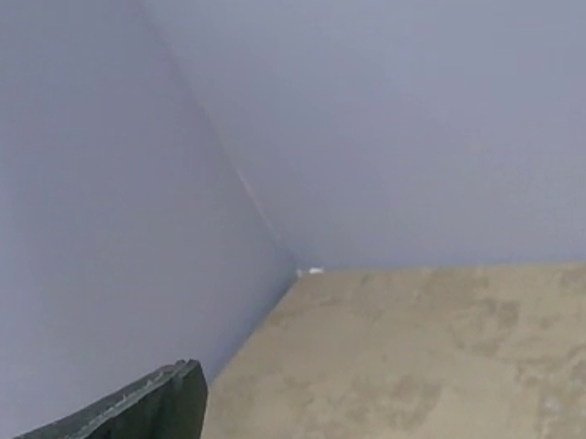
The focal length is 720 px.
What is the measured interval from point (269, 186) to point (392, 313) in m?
0.312

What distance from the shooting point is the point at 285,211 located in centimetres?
119.1

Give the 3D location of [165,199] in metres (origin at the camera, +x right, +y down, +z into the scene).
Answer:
(-0.182, -0.029, 1.099)

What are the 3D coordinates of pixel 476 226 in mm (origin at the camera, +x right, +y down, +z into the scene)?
(255, 9, 966)

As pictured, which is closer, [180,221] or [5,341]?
[5,341]

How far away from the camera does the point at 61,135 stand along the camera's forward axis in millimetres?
993

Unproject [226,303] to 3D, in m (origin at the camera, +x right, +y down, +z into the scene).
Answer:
(-0.100, 0.133, 1.165)

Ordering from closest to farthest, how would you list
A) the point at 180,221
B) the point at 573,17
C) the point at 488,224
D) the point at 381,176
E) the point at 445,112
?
the point at 573,17, the point at 445,112, the point at 488,224, the point at 381,176, the point at 180,221

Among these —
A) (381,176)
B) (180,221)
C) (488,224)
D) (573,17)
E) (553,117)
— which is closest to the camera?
(573,17)

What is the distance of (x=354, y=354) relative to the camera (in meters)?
0.962

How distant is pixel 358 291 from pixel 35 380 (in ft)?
1.477

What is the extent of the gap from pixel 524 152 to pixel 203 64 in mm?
500

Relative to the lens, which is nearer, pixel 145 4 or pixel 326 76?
pixel 326 76

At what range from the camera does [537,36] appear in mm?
751

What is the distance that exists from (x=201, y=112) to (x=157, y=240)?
21.6 centimetres

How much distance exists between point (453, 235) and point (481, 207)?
7.6 cm

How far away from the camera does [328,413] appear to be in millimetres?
886

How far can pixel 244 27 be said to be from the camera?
0.997 metres

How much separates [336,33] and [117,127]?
34.4cm

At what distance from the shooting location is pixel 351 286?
3.652ft

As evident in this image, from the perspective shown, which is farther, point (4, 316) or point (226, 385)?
point (226, 385)

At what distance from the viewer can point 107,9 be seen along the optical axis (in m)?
1.049

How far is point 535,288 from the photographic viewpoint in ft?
2.916
